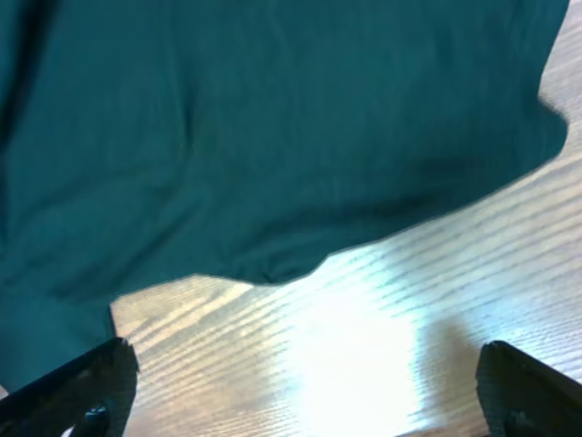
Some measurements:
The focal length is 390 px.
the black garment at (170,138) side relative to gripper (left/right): Left.
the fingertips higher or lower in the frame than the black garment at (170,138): Lower.
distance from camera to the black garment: 0.33 m.
